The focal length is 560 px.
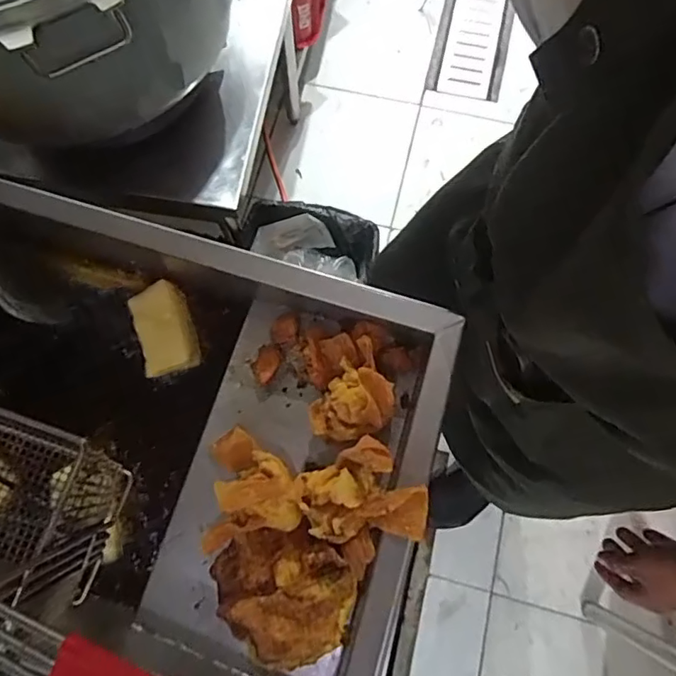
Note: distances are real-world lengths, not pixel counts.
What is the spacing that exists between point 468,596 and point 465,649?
0.11 metres

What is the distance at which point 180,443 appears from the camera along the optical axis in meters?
0.66

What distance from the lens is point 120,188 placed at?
0.94 metres

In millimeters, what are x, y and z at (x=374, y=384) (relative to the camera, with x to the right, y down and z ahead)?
(34, 41, 542)

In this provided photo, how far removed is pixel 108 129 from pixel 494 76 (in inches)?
53.81

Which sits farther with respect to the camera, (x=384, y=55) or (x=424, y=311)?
(x=384, y=55)

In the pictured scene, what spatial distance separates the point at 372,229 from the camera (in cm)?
108.7

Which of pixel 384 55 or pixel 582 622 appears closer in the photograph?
pixel 582 622

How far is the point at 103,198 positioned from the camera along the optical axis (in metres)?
0.95

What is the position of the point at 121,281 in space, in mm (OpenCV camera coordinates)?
(-271, -73, 678)

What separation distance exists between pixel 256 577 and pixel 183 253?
32.5 cm

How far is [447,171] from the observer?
5.217 ft

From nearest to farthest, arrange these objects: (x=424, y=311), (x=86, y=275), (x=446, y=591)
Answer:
(x=424, y=311), (x=86, y=275), (x=446, y=591)

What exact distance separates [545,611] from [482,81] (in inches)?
57.27

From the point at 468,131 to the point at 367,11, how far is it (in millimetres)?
552

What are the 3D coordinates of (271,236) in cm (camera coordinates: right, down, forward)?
(-14.0, -21.4, 112.5)

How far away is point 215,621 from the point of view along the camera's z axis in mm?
563

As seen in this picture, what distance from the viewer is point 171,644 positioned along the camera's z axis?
0.56m

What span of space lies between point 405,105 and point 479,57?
0.953 ft

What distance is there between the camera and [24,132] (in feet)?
2.23

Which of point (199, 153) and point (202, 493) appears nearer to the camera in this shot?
point (202, 493)

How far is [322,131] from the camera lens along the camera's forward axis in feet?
5.37

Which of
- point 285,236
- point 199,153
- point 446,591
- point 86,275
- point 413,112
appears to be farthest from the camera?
point 413,112
